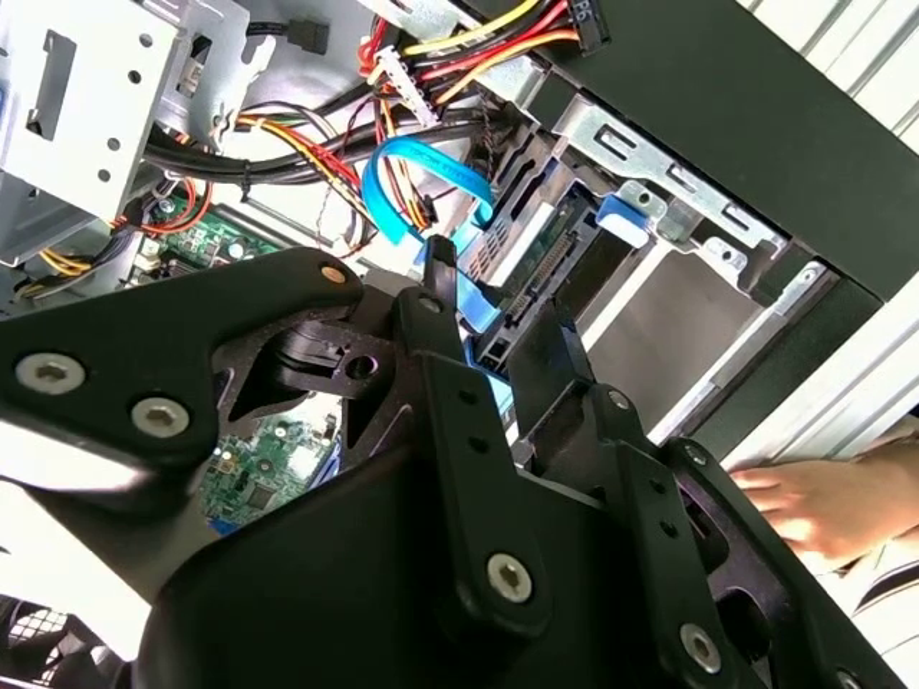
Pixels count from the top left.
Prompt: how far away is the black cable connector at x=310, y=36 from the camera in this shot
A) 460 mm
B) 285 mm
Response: B

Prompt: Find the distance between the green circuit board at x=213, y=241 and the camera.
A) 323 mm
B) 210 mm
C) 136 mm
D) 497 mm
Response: A

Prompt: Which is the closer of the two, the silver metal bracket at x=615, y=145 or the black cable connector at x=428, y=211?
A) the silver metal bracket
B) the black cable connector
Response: A

